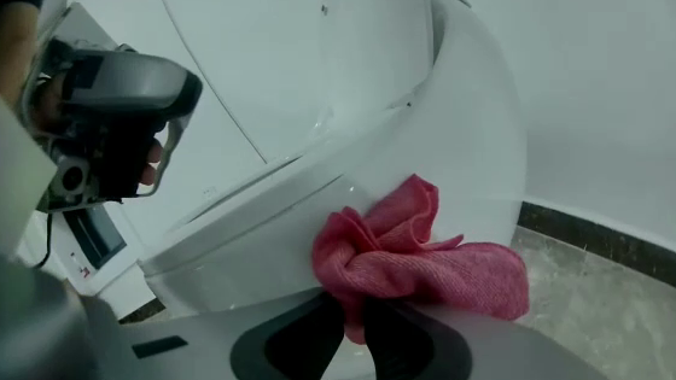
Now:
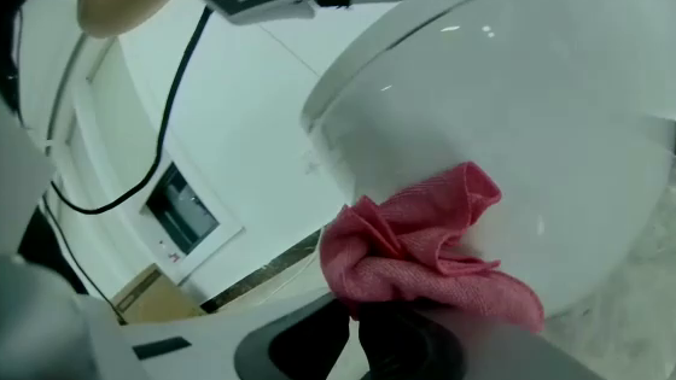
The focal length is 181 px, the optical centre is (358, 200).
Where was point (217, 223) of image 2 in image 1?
[124, 243]
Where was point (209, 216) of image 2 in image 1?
[117, 233]
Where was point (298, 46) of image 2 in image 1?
[216, 80]
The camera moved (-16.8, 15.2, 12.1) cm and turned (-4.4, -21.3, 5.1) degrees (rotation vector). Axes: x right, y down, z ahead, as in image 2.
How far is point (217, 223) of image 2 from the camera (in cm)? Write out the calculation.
In image 1: (124, 243)
Lens distortion: too large to triangulate
Depth ~ 85.7 cm
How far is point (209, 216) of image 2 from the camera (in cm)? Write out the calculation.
In image 1: (117, 233)
Lens distortion: too large to triangulate
Depth ~ 84.3 cm
